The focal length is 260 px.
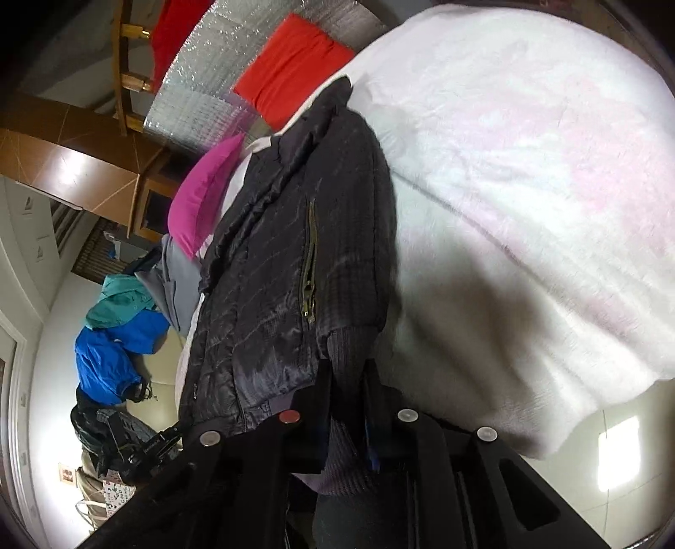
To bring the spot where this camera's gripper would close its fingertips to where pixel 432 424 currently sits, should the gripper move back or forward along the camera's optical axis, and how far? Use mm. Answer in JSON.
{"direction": "back", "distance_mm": 55}

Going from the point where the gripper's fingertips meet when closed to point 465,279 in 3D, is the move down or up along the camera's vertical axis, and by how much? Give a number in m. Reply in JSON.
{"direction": "up", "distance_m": 0.045}

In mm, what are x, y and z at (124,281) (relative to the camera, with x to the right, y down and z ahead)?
(-899, -56, 804)

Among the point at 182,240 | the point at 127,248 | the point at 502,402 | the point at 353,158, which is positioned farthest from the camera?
the point at 127,248

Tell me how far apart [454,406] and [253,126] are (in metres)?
1.213

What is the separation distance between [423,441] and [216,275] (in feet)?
1.532

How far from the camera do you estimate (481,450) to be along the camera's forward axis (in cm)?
6.1

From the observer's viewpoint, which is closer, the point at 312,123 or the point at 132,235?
the point at 312,123

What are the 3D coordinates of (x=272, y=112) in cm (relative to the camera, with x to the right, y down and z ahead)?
(-23.2, -61.8, 70.2)

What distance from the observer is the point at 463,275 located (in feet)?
0.429

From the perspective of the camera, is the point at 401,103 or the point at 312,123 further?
the point at 312,123

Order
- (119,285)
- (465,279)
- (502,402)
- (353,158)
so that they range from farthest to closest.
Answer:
(119,285) → (353,158) → (465,279) → (502,402)

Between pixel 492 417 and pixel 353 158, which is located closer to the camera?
pixel 492 417

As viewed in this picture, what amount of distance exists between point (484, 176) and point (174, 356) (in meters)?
0.975

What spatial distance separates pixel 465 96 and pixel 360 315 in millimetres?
215

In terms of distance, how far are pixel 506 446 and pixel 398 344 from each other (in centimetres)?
9.2

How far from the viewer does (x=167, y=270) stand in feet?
2.760

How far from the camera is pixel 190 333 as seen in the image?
0.729 m

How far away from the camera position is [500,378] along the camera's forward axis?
98 mm

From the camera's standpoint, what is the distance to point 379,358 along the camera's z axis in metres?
0.156

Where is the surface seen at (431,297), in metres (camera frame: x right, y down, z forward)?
(0.052, 0.002, 0.142)

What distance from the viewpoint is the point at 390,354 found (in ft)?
0.493

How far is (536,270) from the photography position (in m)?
0.099

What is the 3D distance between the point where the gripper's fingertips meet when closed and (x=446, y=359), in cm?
5.4

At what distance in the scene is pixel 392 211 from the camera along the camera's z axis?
18.5 centimetres

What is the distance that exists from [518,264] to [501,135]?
10.0cm

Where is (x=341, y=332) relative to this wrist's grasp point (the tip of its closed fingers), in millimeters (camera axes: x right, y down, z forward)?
(-1, -17, 2)
